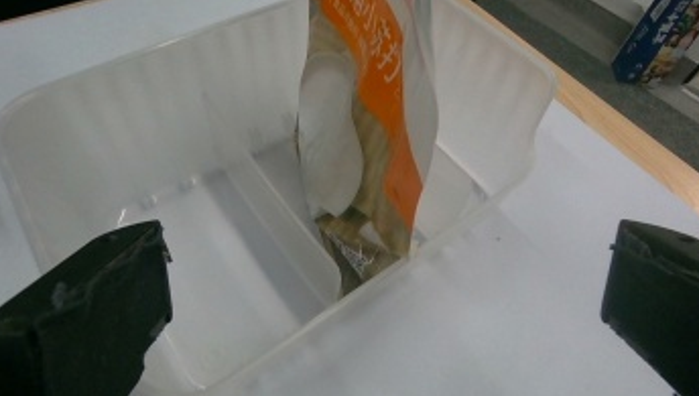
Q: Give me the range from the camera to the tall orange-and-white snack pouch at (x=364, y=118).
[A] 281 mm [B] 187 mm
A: [B]
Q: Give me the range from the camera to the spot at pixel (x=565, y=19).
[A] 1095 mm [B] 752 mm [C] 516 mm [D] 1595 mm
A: [D]
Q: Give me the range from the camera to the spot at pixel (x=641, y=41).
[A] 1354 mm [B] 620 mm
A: [A]
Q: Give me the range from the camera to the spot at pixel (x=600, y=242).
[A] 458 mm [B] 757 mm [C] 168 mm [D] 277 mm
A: [D]
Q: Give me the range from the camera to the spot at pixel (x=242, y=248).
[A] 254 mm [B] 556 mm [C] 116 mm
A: [A]
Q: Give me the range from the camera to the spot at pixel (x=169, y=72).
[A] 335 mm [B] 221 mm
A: [B]
